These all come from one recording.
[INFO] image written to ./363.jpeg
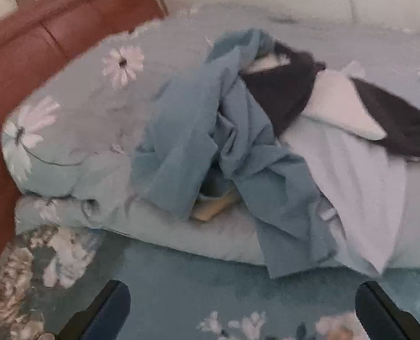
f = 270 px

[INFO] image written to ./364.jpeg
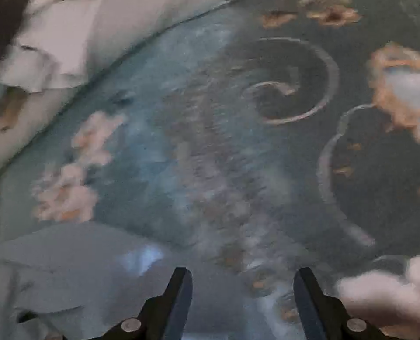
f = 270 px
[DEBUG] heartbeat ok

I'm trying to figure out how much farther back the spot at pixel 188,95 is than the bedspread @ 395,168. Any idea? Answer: It's 9.5 cm deeper.
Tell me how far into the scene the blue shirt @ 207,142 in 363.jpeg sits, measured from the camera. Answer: Around 28.0 cm.
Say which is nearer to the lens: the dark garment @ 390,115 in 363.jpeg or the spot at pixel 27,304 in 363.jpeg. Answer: The dark garment @ 390,115 in 363.jpeg, I think.
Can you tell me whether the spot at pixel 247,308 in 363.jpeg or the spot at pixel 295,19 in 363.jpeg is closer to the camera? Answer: The spot at pixel 247,308 in 363.jpeg.
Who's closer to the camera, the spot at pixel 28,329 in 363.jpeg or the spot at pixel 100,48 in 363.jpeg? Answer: The spot at pixel 28,329 in 363.jpeg is closer.
